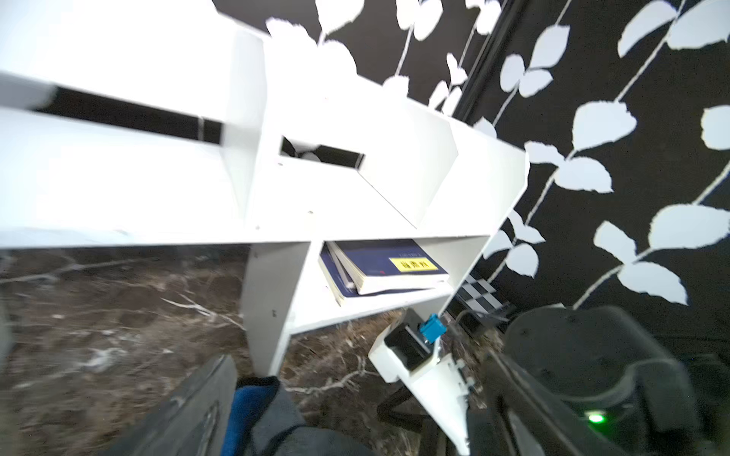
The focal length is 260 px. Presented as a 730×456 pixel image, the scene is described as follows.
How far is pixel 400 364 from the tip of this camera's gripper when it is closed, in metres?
0.131

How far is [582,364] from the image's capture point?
0.415 feet

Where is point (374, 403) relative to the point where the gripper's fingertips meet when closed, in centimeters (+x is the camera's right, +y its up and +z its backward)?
(2.3, -19.9, -27.9)

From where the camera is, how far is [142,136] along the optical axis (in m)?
0.234

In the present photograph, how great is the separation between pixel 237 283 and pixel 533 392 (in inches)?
18.66

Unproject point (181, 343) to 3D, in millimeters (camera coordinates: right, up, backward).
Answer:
(-237, -154, -344)

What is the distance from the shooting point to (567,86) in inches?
22.96

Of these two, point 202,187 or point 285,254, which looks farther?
point 285,254

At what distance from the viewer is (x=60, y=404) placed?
25.7 centimetres

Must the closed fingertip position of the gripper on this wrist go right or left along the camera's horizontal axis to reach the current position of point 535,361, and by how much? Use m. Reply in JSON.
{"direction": "right", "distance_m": 0.094}

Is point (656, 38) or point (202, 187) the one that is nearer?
point (202, 187)

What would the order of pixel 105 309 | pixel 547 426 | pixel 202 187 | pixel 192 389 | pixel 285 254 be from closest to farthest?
pixel 547 426
pixel 192 389
pixel 202 187
pixel 285 254
pixel 105 309

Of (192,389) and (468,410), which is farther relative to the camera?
(468,410)

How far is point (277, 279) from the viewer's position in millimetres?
288

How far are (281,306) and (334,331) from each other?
20.0 centimetres

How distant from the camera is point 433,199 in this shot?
282mm

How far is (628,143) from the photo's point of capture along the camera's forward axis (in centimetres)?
51.2

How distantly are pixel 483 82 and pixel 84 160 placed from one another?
838 mm

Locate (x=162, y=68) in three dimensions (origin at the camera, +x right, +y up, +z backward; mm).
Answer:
(-168, 123, -220)

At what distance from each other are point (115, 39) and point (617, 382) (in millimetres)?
376

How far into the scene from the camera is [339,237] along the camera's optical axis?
0.776ft

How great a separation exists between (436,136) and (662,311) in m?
0.581

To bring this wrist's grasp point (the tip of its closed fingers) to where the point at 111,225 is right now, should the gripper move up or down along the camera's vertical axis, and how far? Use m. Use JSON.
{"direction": "up", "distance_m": 0.048}

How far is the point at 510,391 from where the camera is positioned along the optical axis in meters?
0.071

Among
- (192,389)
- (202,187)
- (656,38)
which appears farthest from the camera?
(656,38)

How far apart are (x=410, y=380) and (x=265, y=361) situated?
19.7cm

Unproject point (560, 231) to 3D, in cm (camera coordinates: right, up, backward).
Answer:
(47.3, -2.3, -59.7)
